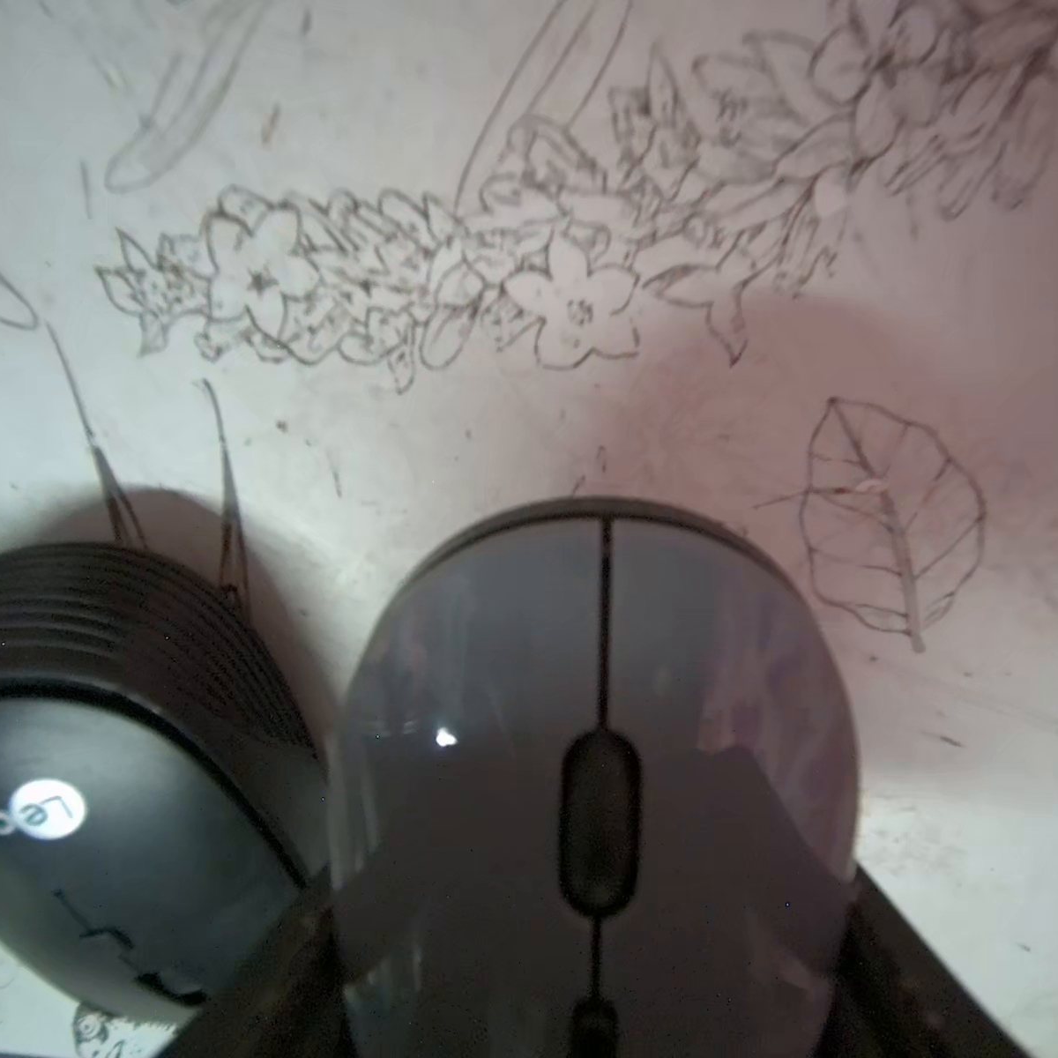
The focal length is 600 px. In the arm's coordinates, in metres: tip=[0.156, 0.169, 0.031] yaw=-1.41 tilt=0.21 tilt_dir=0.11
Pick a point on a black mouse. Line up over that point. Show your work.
Black mouse: at (99, 777)
Where the gripper would land: (589, 745)
Gap right in the picture ≈ -0.075 m
Gap up in the picture ≈ 0.014 m (measured parallel to the ground, though from here the point appears below the landing spot)
Picture right, in the arm's axes = (cos(yaw), sin(yaw)) = (cos(-1.41), sin(-1.41)) = (0.160, -0.987)
Picture up, in the arm's axes = (-sin(yaw), cos(yaw)) = (0.987, 0.160)
Move = gap right * picture right + gap up * picture up = -0.075 * (0.160, -0.987) + 0.014 * (0.987, 0.160) = (0.002, 0.076) m
Target = tip + move = (0.156, 0.169) + (0.002, 0.076) = (0.158, 0.245) m
Distance to move = sqrt(0.002^2 + 0.076^2) = 0.076 m
Already lined up (within 0.02 m)? 0.076 >= 0.02, so no
